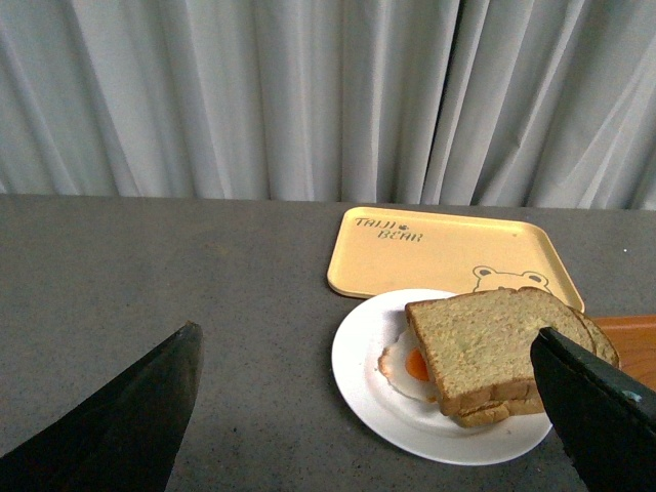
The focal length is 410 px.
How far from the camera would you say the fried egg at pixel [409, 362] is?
15.3 inches
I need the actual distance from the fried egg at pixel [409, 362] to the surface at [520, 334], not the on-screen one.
4.0 inches
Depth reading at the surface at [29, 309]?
19.1 inches
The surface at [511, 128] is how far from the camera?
25.0 inches
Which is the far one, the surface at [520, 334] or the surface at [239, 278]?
the surface at [239, 278]
